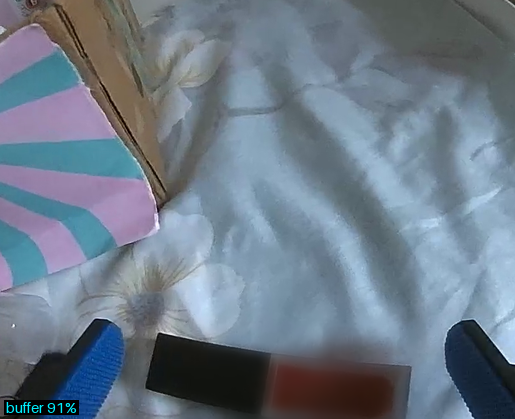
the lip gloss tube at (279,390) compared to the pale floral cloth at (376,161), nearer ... The lip gloss tube.
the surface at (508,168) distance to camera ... 14 cm.
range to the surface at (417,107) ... 16 cm.
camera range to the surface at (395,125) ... 16 cm.
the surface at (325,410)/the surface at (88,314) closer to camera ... The surface at (325,410).
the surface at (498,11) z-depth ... 15 cm.
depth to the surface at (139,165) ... 13 cm.
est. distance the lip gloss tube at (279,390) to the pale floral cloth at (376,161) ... 9 cm.
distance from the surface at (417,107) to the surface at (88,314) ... 17 cm.
